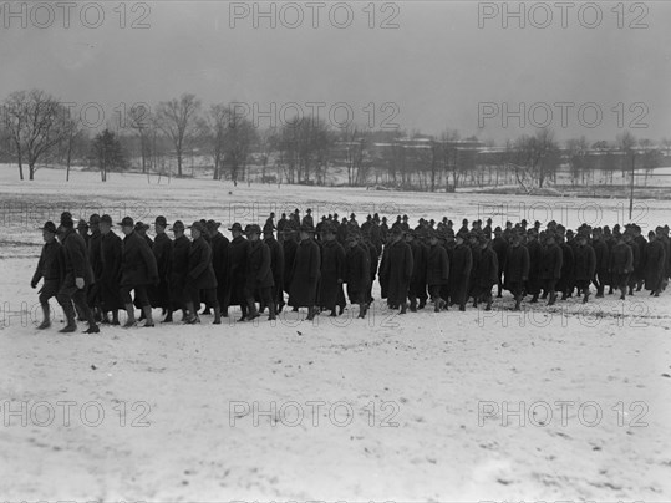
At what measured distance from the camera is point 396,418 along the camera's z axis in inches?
298

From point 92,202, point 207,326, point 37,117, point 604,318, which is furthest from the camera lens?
point 37,117

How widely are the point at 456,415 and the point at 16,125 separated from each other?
76.5 metres

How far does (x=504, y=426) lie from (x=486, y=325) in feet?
14.8

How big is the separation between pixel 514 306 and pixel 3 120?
234 ft

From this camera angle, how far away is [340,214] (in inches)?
1694

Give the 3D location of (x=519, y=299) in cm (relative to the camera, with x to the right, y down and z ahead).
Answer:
(442, 115, 1487)

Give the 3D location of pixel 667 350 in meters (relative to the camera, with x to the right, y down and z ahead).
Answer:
(5.43, 1.62, 10.07)

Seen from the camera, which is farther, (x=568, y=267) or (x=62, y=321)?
(x=568, y=267)

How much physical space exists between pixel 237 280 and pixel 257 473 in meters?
6.10

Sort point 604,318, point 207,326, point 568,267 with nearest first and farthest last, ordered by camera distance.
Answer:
point 207,326 → point 604,318 → point 568,267

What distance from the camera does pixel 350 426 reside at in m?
7.32

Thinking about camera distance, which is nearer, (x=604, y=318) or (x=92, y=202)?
(x=604, y=318)

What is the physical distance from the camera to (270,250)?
12152 mm

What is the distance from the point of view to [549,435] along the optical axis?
24.0 feet

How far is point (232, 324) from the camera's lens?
11292 millimetres

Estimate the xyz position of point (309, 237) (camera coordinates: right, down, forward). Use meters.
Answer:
(-0.52, -0.28, 12.42)

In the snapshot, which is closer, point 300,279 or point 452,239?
point 300,279

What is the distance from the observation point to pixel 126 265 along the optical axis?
10.6 m

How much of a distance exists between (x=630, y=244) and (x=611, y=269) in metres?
1.14

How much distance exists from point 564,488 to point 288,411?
3.23 metres

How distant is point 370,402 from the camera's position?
7.99 meters

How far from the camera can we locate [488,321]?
1215 cm
